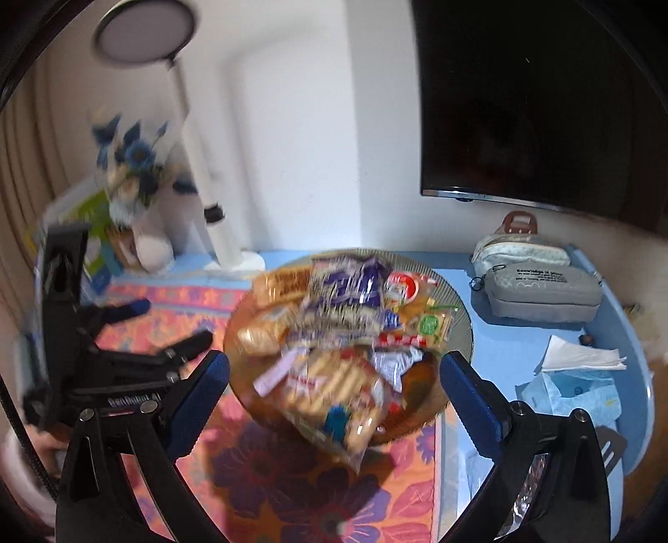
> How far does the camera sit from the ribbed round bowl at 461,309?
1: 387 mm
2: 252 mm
2
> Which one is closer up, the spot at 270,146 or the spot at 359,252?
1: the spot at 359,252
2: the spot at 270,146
1
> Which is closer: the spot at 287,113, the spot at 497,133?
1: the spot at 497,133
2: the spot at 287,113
1
